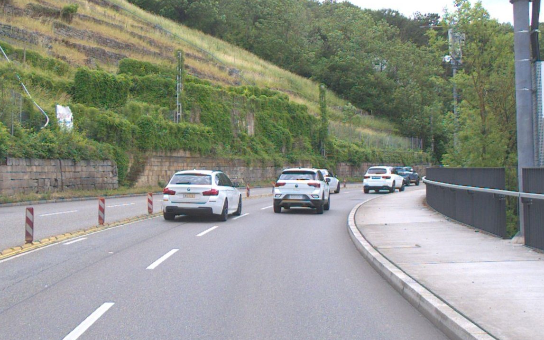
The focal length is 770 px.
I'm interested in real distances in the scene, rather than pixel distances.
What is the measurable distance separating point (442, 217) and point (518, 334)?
14487 millimetres

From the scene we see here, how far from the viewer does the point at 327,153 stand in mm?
74958

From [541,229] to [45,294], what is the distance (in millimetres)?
8098

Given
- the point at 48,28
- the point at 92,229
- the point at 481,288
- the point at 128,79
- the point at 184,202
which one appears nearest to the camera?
the point at 481,288

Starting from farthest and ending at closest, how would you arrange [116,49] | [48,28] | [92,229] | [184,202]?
[116,49] > [48,28] > [184,202] > [92,229]

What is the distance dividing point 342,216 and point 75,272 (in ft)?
50.5

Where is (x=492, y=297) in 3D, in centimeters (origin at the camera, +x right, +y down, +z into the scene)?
(242, 134, 866)

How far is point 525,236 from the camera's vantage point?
14077 millimetres

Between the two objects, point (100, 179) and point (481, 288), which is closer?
point (481, 288)

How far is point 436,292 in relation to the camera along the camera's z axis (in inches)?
355

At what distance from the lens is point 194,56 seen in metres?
75.5

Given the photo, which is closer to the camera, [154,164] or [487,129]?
[487,129]

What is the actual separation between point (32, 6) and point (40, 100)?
1991cm

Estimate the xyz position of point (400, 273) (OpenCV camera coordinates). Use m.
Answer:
(1.75, 1.35, 10.71)

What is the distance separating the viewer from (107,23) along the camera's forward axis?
227 ft

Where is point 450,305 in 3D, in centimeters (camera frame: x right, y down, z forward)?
(186, 135, 822)

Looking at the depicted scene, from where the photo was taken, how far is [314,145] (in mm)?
74825

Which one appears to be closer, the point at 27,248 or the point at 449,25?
the point at 27,248

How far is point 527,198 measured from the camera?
44.6 ft

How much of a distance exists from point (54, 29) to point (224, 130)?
14.7 metres

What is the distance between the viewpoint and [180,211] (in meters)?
21.4

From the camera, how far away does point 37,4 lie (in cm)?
5693

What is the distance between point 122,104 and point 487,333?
42534 mm
